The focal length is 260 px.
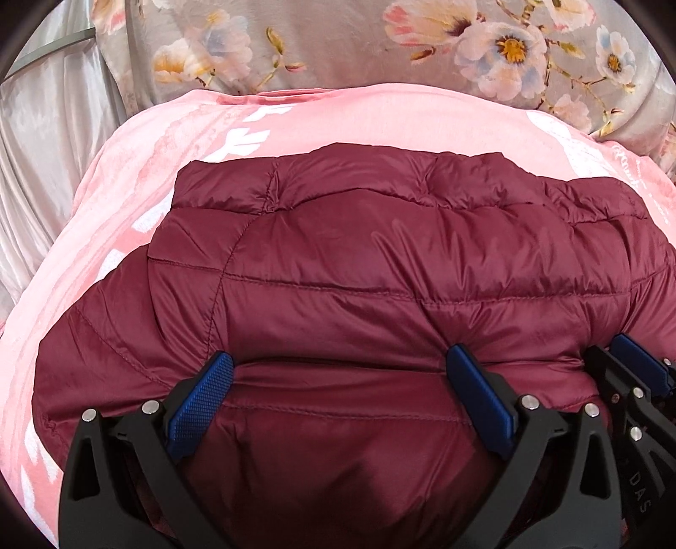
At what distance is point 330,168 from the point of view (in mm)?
161

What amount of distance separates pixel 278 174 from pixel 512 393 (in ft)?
0.609

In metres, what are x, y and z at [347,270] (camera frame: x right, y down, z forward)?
(0.004, -0.002, 0.112)

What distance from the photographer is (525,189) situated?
127mm

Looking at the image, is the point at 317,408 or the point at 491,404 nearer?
the point at 491,404

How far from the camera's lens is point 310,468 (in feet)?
0.232

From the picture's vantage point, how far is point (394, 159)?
158 millimetres

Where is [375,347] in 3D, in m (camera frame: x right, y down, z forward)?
(0.016, 0.030, 0.105)

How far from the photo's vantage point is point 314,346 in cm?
10.6

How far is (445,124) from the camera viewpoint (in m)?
0.309

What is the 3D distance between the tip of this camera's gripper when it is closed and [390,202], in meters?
0.079

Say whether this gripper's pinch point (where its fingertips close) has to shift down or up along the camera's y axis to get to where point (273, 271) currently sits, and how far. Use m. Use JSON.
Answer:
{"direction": "up", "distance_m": 0.036}

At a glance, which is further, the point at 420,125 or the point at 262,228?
the point at 420,125

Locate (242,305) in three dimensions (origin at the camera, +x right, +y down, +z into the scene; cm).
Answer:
(-4.3, 1.4, 11.3)

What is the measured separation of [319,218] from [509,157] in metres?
0.292

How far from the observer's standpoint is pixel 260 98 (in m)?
0.463

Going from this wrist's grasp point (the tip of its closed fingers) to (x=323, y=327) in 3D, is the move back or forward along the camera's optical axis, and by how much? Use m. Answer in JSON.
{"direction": "back", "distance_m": 0.024}

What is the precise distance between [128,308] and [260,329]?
0.262 ft

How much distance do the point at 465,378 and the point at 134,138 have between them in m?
0.625

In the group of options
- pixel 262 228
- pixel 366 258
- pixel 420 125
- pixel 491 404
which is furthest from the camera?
pixel 420 125

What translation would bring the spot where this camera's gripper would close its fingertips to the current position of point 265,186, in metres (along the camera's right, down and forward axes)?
(-0.050, -0.097, 0.040)

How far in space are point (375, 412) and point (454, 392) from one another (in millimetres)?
34

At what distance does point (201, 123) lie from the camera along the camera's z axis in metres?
0.384

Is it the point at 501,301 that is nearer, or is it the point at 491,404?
the point at 491,404

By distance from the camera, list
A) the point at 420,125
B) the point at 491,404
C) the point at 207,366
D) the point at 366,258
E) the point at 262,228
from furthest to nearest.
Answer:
1. the point at 420,125
2. the point at 262,228
3. the point at 366,258
4. the point at 207,366
5. the point at 491,404

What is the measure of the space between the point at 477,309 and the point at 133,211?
0.411 m

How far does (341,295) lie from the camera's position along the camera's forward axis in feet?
0.359
